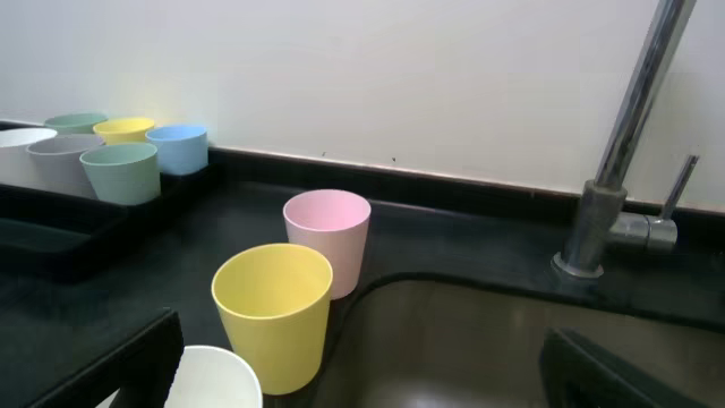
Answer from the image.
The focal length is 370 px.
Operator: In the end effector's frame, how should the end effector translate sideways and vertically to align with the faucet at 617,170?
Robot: 233 mm to the right and 58 mm down
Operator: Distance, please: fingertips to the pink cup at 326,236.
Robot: Around 207 mm
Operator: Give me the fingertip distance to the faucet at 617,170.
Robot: Around 345 mm
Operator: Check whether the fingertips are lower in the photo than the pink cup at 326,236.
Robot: Yes
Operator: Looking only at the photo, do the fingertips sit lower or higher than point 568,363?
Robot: Higher
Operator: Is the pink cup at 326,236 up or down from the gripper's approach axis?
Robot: Down
